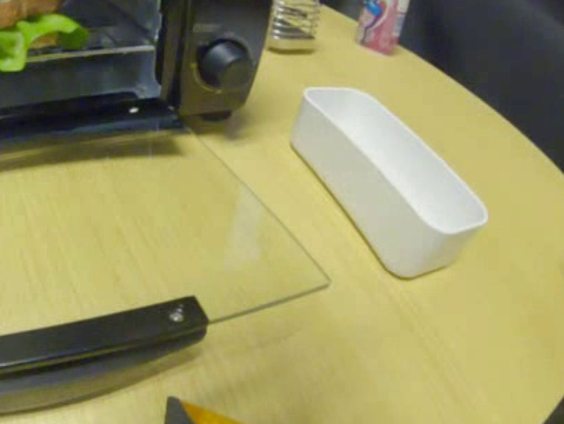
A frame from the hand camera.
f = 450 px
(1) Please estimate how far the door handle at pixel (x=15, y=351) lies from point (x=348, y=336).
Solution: 14.6cm
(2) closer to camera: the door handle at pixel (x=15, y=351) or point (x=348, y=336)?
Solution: the door handle at pixel (x=15, y=351)
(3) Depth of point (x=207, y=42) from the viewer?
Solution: 22.8cm
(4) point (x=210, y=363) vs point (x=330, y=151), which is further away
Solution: point (x=330, y=151)
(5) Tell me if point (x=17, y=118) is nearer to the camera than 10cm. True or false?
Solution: false
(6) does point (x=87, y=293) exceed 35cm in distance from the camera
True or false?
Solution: false
